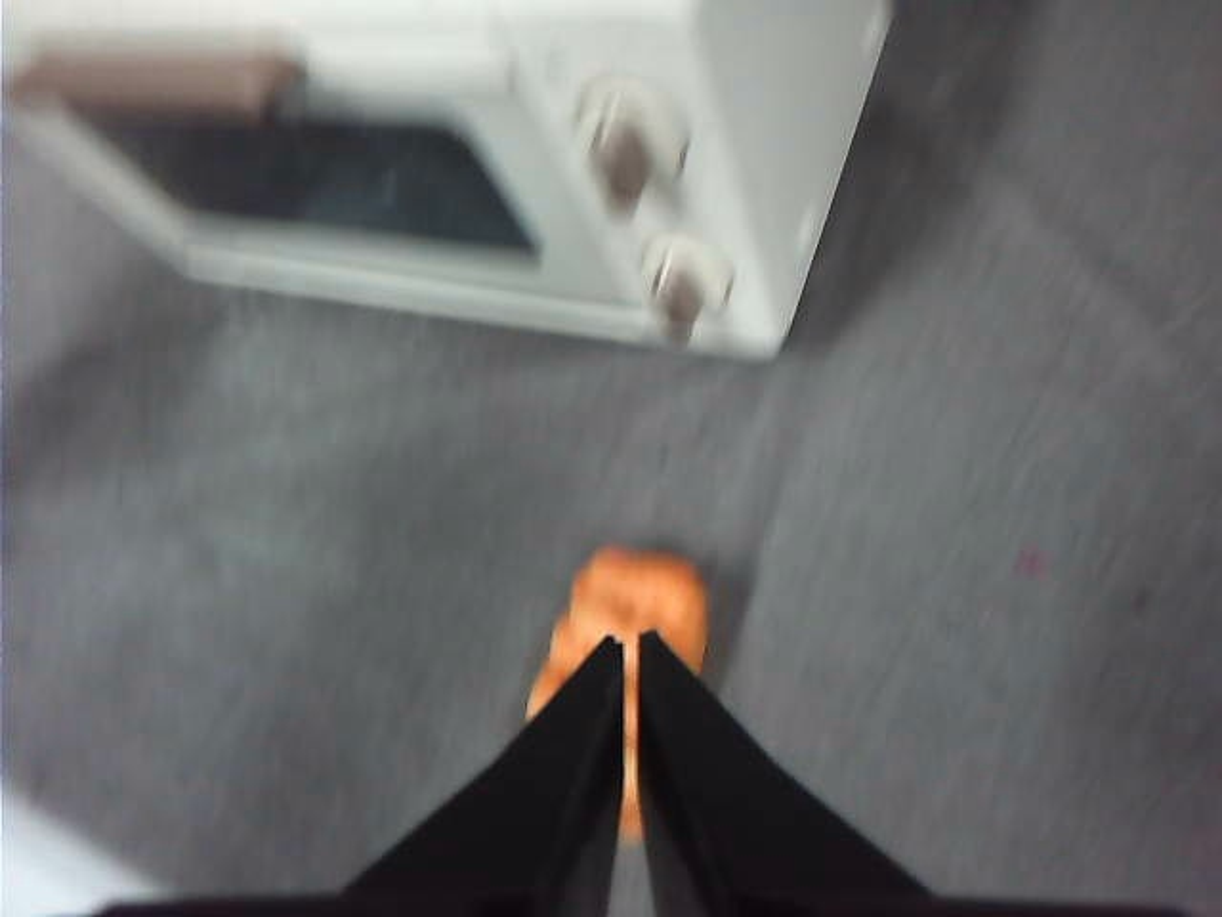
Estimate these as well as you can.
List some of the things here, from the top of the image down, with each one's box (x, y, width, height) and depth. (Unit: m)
white toaster oven: [4, 0, 886, 357], 0.278 m
orange toy food: [527, 546, 179, 295], 0.334 m

